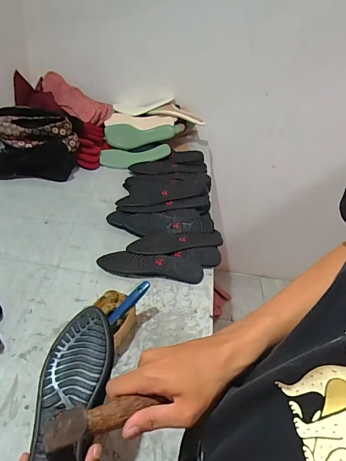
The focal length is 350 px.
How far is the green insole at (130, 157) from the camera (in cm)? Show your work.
Opposite edges: (99, 160), (170, 153)
True size ≈ 23.3 cm
Apparent size = √((170 − 99)² + (160 − 153)²) = 71 px
Depth = focal length × true size / apparent size = 350 × 23.3 / 71 = 114.9 cm
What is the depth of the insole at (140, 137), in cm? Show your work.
Opposite edges: (104, 130), (184, 130)
True size ≈ 27.2 cm
Apparent size = 184 − 104 = 80 px
Depth = focal length × true size / apparent size = 350 × 27.2 / 80 = 119.0 cm
